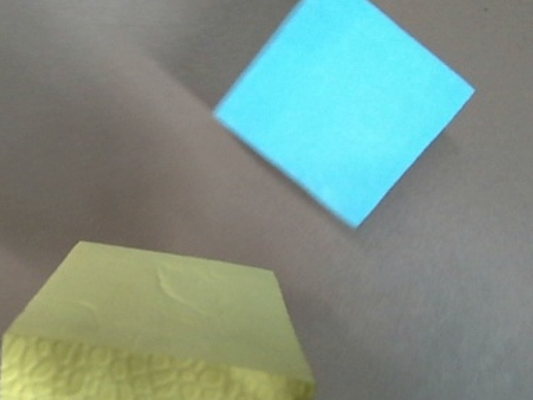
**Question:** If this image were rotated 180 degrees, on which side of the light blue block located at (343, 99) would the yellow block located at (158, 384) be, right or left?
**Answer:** Right

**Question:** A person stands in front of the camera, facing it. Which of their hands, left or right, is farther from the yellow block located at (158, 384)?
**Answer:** Left

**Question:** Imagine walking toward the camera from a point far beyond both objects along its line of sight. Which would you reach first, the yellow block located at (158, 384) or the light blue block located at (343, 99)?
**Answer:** The light blue block

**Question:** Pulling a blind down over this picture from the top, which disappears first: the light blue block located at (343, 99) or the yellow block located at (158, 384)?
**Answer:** The light blue block

